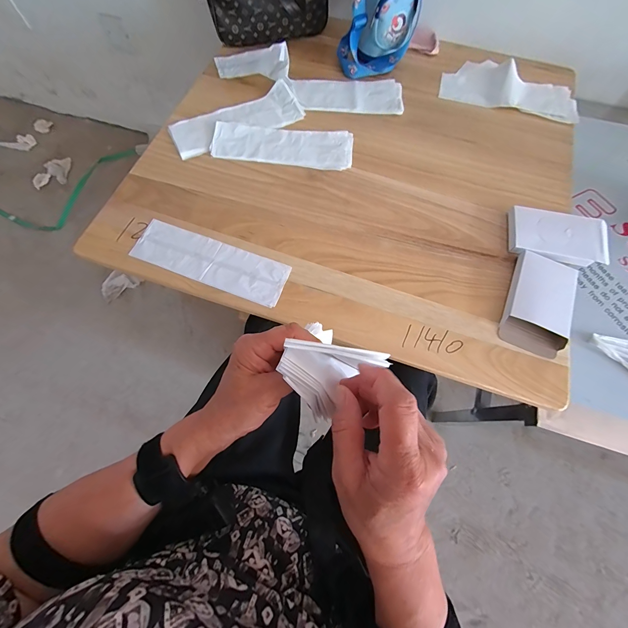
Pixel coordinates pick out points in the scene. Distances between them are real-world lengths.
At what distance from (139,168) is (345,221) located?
387 millimetres

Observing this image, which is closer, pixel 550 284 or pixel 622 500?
pixel 550 284

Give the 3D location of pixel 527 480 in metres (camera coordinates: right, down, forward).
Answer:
(0.594, 0.463, 0.849)

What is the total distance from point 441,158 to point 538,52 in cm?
40.5

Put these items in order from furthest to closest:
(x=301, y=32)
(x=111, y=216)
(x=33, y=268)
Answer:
(x=33, y=268) > (x=301, y=32) > (x=111, y=216)

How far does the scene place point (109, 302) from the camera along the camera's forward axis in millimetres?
992

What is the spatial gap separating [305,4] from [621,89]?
71.9cm

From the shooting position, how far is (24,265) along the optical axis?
1.13 meters

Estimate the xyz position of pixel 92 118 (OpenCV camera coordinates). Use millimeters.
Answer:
(-894, -792, 1233)

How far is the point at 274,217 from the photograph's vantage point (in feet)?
1.67

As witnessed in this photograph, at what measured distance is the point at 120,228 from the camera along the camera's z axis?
0.50 m

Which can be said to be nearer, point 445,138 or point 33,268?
point 445,138

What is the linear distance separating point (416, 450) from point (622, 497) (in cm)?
111.3

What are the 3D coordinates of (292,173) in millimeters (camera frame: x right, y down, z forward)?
(-39, -253, 550)

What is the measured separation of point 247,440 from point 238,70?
0.72 metres

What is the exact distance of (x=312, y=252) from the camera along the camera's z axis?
49.4cm

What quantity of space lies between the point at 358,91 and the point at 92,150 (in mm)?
1154

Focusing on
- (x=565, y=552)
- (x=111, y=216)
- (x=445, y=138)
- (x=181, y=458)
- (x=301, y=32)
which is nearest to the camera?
(x=181, y=458)

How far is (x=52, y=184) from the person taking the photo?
1147 mm

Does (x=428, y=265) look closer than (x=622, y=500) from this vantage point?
Yes

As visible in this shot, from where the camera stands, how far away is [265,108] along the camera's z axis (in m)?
0.60

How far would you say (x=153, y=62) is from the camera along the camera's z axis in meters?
1.00

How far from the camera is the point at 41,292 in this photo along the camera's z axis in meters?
1.07
